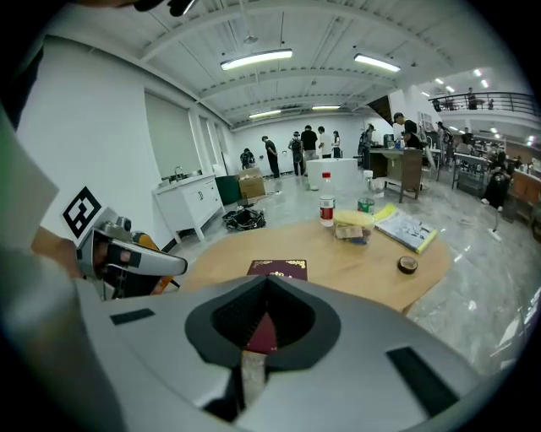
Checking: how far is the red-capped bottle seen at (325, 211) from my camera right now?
48 cm
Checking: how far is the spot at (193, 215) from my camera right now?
147 cm
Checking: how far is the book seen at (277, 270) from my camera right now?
30 cm
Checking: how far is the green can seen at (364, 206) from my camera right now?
38 cm
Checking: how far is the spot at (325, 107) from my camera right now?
381 cm
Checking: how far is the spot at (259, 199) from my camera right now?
275 cm
